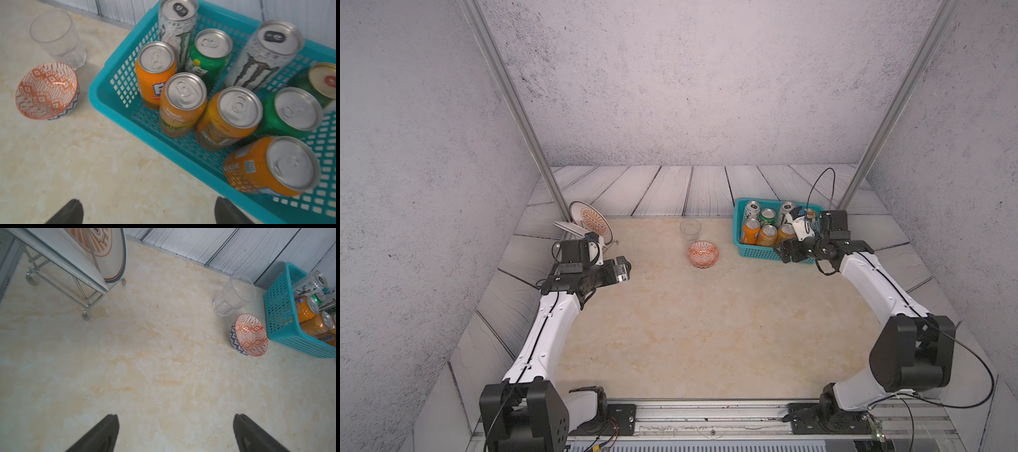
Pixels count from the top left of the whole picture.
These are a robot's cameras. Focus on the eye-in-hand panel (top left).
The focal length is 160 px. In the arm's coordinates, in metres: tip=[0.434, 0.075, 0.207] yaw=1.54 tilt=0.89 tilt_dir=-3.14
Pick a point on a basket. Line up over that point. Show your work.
Basket: at (98, 96)
Spot straight below the gripper: (154, 191)
Gap right in the image ~ -0.081 m
Gap up in the image ~ 0.123 m
Image right, in the arm's axes = (cos(yaw), sin(yaw)) = (cos(1.54), sin(1.54)) = (0.031, 1.000)
Image up, in the arm's axes = (-sin(yaw), cos(yaw)) = (-1.000, 0.031)
Move = gap right * image right + gap up * image up = -0.081 * (0.031, 1.000) + 0.123 * (-1.000, 0.031) = (-0.126, -0.077) m
Goal = tip + move = (0.434, 0.075) + (-0.126, -0.077) = (0.308, -0.002) m
Distance to move = sqrt((-0.126)**2 + (-0.077)**2) = 0.148 m
Lined up before moving (within 0.02 m)? 0.148 >= 0.02, so no
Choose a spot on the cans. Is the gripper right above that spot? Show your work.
Cans: at (185, 99)
Spot straight below the gripper: (154, 191)
Gap right in the image ~ 0.044 m
Gap up in the image ~ 0.106 m
Image right, in the arm's axes = (cos(yaw), sin(yaw)) = (cos(1.54), sin(1.54)) = (0.031, 1.000)
Image up, in the arm's axes = (-sin(yaw), cos(yaw)) = (-1.000, 0.031)
Move = gap right * image right + gap up * image up = 0.044 * (0.031, 1.000) + 0.106 * (-1.000, 0.031) = (-0.105, 0.047) m
Goal = tip + move = (0.434, 0.075) + (-0.105, 0.047) = (0.329, 0.122) m
Distance to move = sqrt((-0.105)**2 + 0.047**2) = 0.115 m
Lined up (within 0.02 m)? 0.115 >= 0.02, so no
